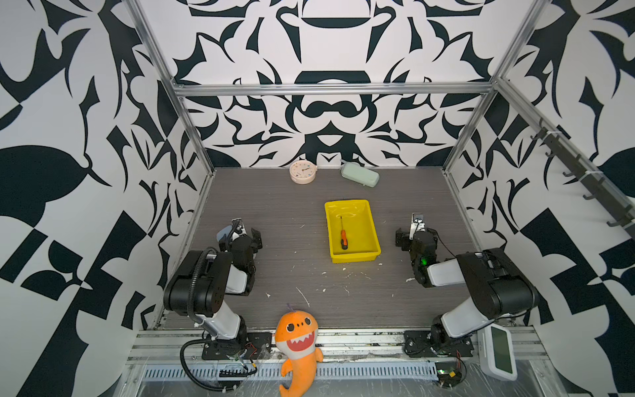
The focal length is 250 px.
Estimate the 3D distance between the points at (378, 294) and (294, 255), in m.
0.328
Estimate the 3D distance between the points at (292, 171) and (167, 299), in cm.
79.6
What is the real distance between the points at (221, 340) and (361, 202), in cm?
66.3
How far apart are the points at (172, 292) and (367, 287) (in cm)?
62.3
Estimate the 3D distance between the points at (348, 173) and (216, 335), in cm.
83.5
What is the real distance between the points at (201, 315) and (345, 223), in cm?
65.7
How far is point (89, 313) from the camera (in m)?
0.613
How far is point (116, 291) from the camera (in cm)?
70.0
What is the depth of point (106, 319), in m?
0.663
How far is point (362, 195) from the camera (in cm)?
114.7
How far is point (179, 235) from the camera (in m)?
1.027
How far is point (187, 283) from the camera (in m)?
0.467
